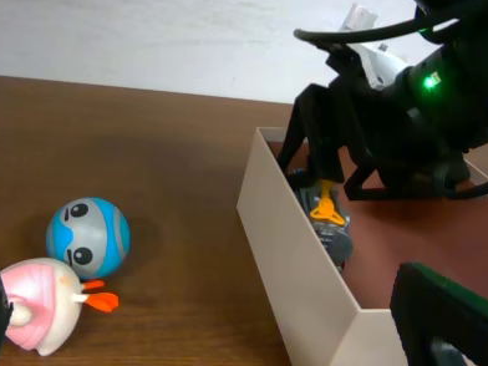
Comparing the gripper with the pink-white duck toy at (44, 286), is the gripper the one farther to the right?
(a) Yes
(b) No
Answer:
a
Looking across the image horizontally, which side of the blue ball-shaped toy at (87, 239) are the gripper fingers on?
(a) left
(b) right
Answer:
b
